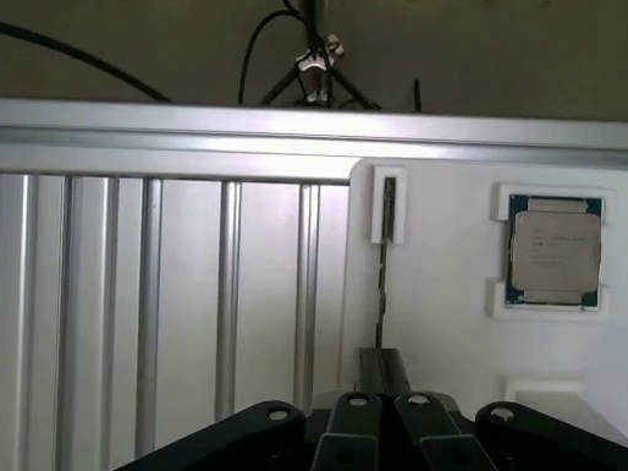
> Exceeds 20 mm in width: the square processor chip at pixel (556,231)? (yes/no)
Yes.
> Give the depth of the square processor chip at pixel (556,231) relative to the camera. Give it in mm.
Roughly 224 mm.
